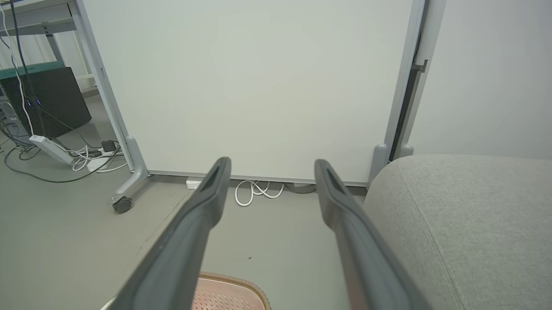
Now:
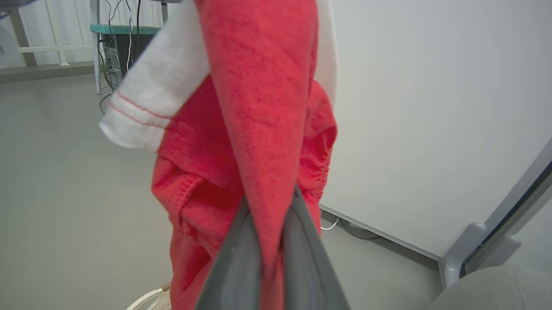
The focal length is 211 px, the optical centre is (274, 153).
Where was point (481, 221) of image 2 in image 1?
[381, 142]
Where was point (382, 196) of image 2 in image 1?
[307, 150]
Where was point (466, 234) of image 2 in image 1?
[375, 156]
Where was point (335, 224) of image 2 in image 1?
[282, 189]
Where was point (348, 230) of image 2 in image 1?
[293, 190]
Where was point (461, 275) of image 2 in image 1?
hidden
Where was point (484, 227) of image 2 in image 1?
[384, 146]
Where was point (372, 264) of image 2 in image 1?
[318, 209]
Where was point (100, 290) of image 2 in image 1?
out of view
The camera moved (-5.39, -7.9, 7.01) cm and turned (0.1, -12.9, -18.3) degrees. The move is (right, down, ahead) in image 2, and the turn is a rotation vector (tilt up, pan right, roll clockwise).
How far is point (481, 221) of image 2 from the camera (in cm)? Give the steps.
Same point in image 1: (381, 142)
Lens distortion: too large to triangulate
Estimated depth ≈ 53.0 cm
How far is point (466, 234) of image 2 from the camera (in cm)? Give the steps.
Same point in image 1: (375, 156)
Lens distortion: too large to triangulate
Estimated depth ≈ 55.8 cm
